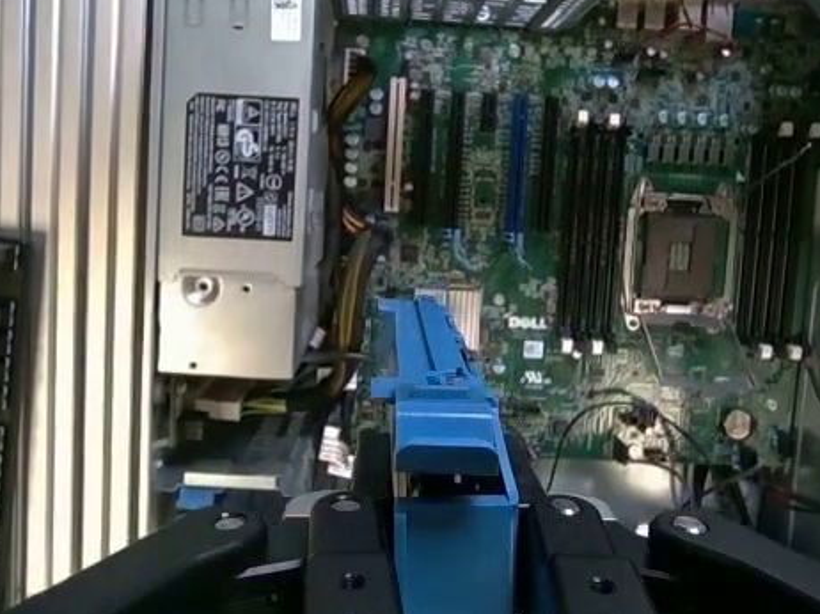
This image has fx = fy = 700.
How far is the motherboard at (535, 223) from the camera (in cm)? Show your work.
Real size ≈ 29.3 cm
Edge pixels: (380, 218), (808, 232)
Apparent size = √((808 − 380)² + (232 − 218)²) = 428 px
Distance = focal length × real size / apparent size = 700 × 29.3 / 428 = 47.9 cm
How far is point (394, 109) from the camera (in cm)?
45.0
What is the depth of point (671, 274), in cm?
47.4
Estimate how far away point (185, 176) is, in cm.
31.5
